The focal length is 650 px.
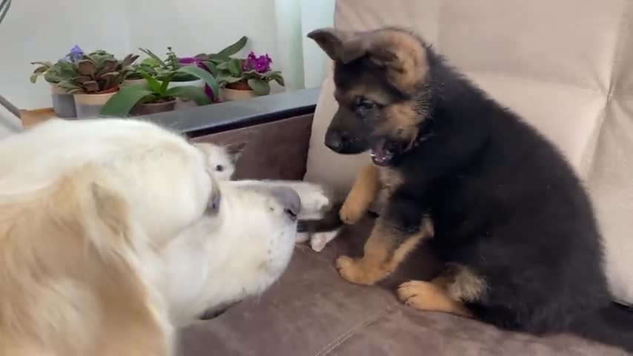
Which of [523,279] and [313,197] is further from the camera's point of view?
[313,197]

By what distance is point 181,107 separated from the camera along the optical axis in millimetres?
2473

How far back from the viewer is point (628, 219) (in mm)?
1273

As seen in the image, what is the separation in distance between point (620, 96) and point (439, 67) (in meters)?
0.38

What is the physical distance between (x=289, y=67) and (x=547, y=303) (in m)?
1.50

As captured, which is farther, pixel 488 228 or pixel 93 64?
pixel 93 64

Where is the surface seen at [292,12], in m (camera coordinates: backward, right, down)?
(-2.38, -0.09, -0.61)

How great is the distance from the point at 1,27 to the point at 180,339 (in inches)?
114

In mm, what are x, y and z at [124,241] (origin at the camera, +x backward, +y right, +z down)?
(-747, -222, 73)

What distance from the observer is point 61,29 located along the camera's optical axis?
3582mm

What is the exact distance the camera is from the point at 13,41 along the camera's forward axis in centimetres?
346

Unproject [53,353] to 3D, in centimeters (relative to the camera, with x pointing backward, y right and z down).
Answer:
(-68, -28, 19)

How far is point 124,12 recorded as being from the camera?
375 cm

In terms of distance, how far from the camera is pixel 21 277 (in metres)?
0.69

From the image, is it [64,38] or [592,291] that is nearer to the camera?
[592,291]

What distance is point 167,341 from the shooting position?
2.51 ft

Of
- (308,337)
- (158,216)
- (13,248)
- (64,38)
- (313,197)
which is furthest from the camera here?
(64,38)

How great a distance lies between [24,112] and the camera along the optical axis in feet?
10.5

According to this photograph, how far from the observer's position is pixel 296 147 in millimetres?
1772

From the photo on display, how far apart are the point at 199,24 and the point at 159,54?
0.48 m

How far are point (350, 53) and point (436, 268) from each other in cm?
53

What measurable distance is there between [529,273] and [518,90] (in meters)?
0.43

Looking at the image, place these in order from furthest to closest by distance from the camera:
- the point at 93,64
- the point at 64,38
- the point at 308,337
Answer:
the point at 64,38
the point at 93,64
the point at 308,337
